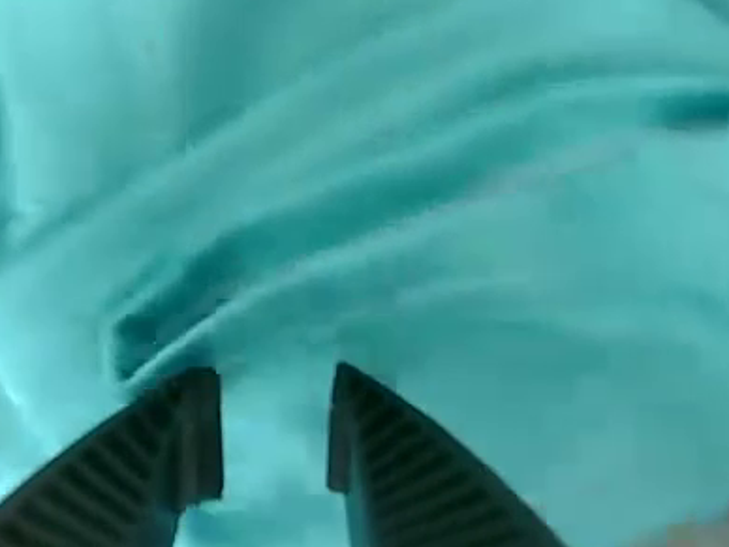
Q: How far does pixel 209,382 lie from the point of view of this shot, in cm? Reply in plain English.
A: From the viewpoint of this photo, pixel 209,382 is 12.5 cm away.
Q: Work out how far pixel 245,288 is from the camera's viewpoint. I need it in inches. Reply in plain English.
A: The range from the camera to pixel 245,288 is 4.9 in.
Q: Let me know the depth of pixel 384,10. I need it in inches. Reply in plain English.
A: Pixel 384,10 lies at roughly 4.7 in from the camera.
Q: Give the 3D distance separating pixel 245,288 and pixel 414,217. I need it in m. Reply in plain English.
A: Between pixel 245,288 and pixel 414,217, the distance is 0.027 m.
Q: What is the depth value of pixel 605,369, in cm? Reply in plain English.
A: The range from the camera to pixel 605,369 is 13.4 cm.
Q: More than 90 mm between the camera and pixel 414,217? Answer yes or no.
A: yes
